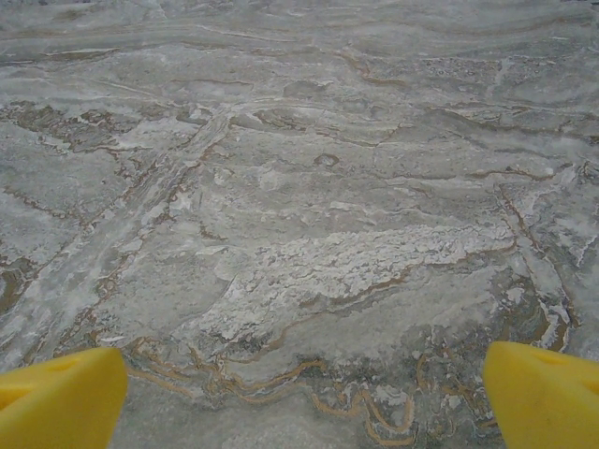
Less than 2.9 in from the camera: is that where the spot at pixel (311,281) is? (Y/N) N
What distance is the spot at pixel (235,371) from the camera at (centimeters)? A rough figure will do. About 15 cm.
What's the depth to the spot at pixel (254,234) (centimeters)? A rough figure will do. 19 cm.
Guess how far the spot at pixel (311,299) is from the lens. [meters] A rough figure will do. The camera is 0.16 m from the spot at pixel (311,299).
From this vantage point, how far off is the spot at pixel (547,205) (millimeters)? I'd say 186 mm.
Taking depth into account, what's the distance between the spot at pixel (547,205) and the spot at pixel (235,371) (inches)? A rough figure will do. Somewhere around 7 in.
